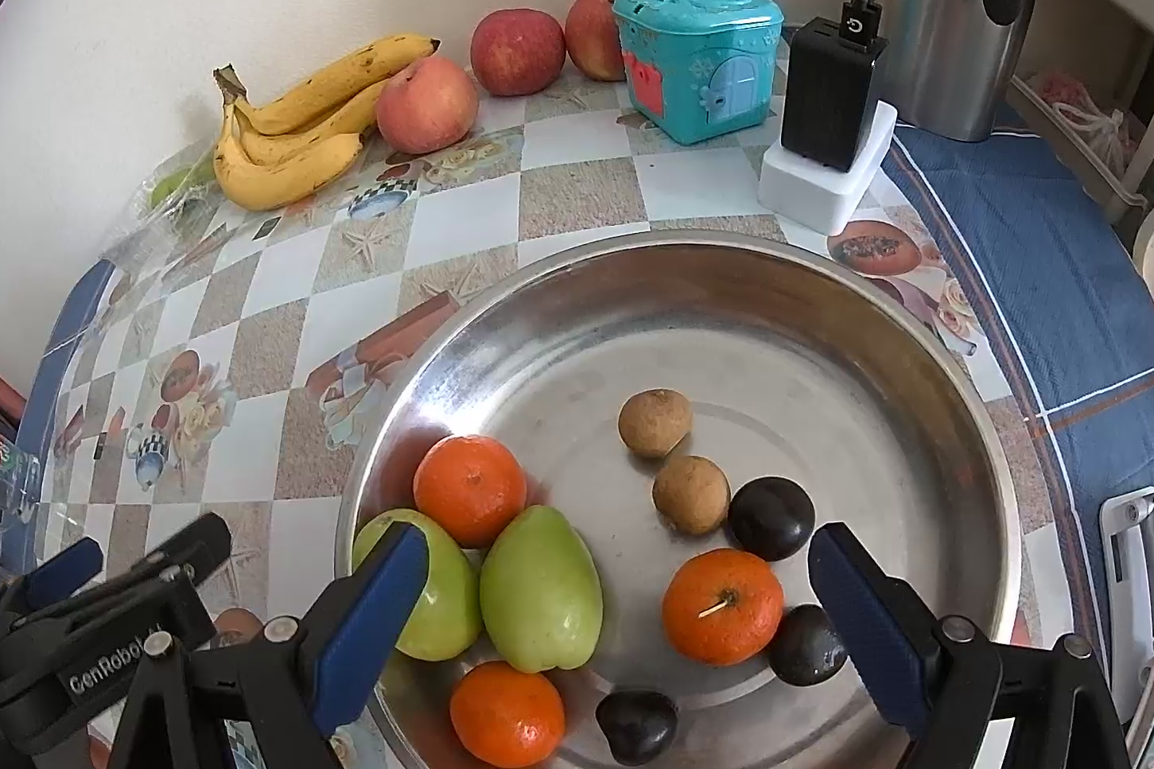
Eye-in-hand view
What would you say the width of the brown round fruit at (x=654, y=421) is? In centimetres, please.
Close to 2.6 centimetres.
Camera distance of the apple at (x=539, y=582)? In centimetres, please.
Estimated at 13.2 centimetres.
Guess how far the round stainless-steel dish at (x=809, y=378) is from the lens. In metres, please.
It's roughly 0.183 metres from the lens.
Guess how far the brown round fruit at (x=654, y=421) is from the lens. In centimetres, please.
Depth: 16.4 centimetres.
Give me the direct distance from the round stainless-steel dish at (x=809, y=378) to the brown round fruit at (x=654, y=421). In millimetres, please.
They're about 68 millimetres apart.
